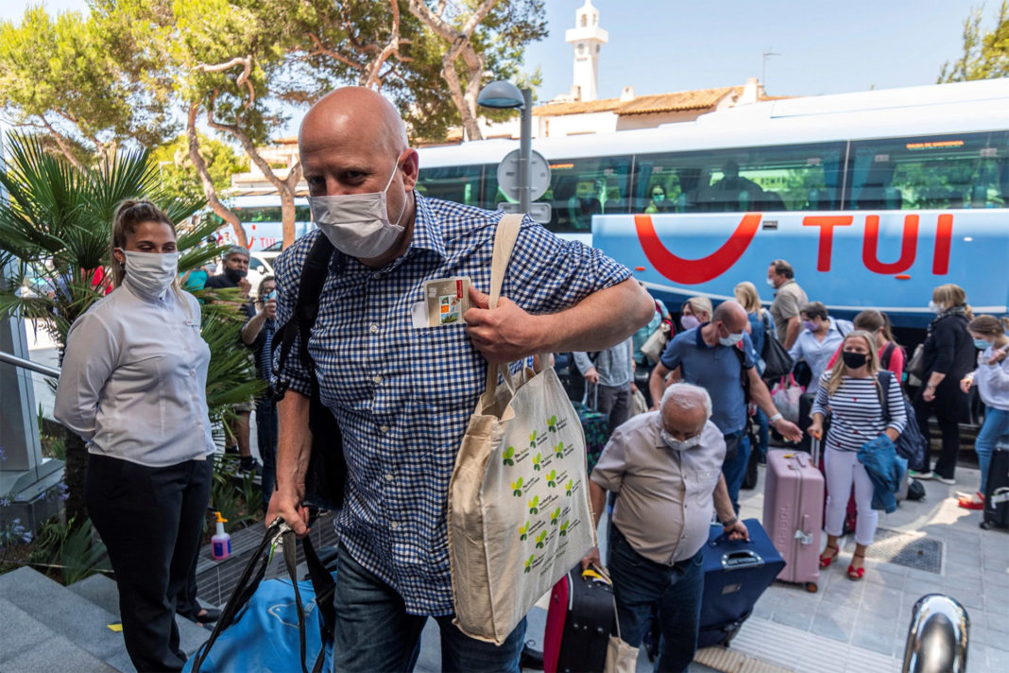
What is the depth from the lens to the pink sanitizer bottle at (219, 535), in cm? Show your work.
Edge pixels: (218, 511), (222, 560)
True span across the view ≈ 29.5 cm
Span in pixels = sqrt((222 - 218)^2 + (560 - 511)^2) = 49 px
Focal length ≈ 720 px
Depth = focal length * true span / span in pixels = 720 * 29.5 / 49 = 433.5 cm
